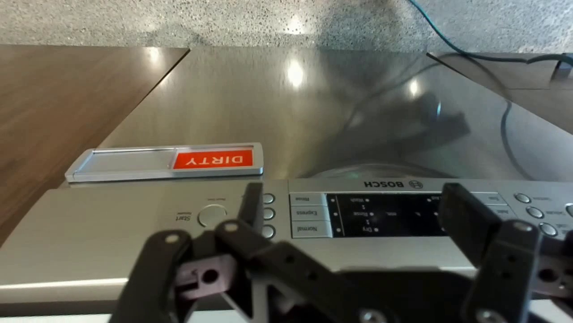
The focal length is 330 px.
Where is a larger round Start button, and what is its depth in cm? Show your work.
Location: (212, 216)
Edges: (199, 223), (224, 207)
Span in pixels = √((224 - 199)² + (223 - 207)²) = 30 px
True span ≈ 2.2 cm
Depth = focal length · true span / span in pixels = 330 · 2.2 / 30 = 24.2 cm
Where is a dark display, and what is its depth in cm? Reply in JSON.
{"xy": [389, 216], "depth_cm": 25.6}
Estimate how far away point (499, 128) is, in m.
0.444
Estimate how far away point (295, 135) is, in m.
0.401
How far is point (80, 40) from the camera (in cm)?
89.9
